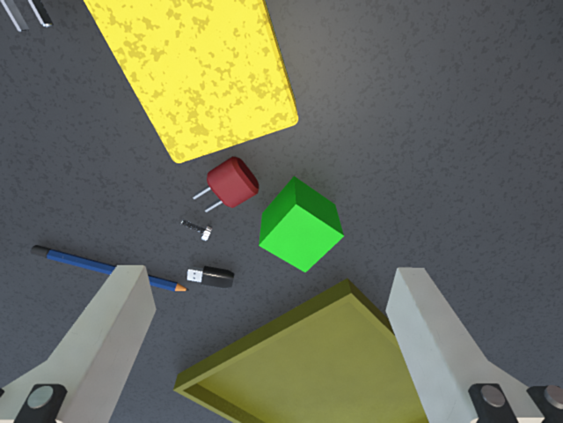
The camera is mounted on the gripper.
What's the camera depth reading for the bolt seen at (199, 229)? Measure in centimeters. 24.1 centimetres.
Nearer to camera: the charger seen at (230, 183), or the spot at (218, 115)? The spot at (218, 115).
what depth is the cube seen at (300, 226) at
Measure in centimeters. 20.0 centimetres.
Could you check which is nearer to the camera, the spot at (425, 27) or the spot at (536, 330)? The spot at (425, 27).
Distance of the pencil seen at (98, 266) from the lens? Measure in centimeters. 26.3 centimetres.
